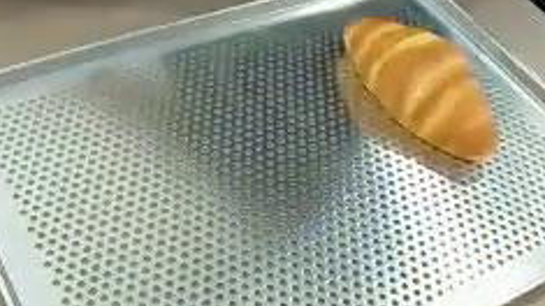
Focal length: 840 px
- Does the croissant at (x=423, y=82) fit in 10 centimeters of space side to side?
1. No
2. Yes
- 2
